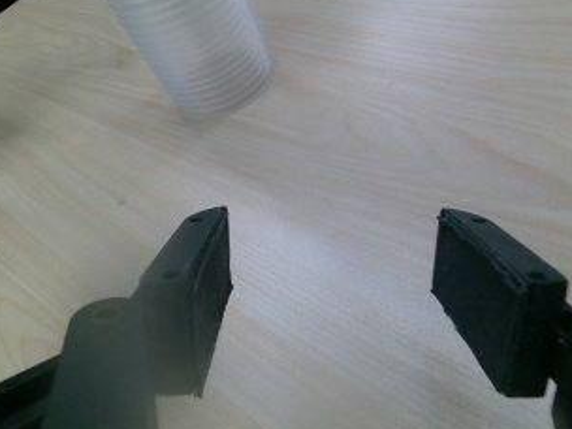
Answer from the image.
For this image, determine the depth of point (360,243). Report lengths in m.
0.171m
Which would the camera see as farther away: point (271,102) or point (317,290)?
Point (271,102)
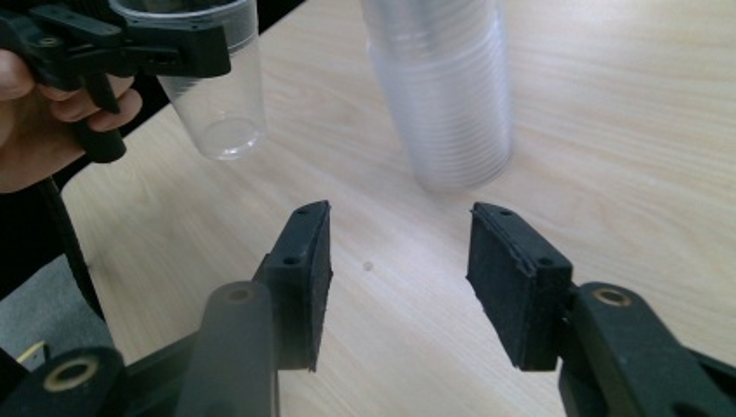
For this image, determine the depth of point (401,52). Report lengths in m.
0.180m
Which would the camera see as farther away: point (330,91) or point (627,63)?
Point (330,91)
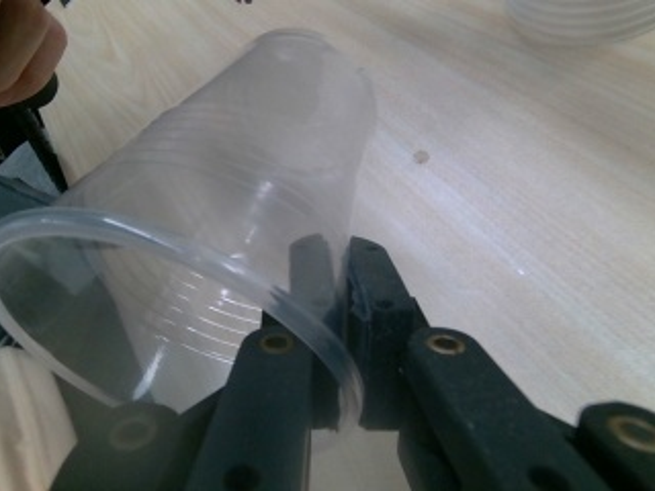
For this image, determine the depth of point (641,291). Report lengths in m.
0.138m
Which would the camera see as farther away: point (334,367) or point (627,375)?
Point (627,375)
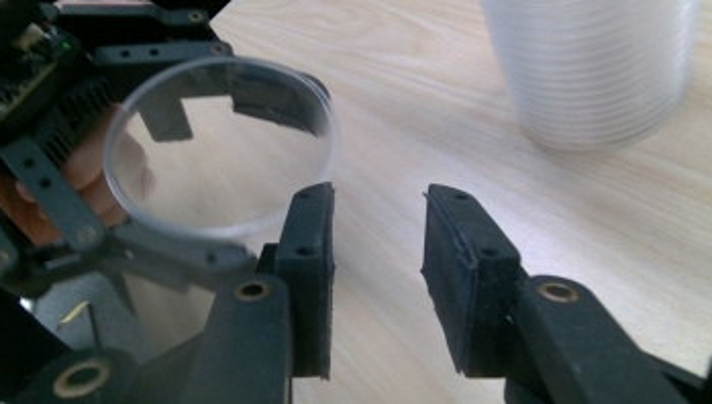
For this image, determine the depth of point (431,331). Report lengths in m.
0.183m
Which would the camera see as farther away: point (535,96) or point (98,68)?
Point (535,96)
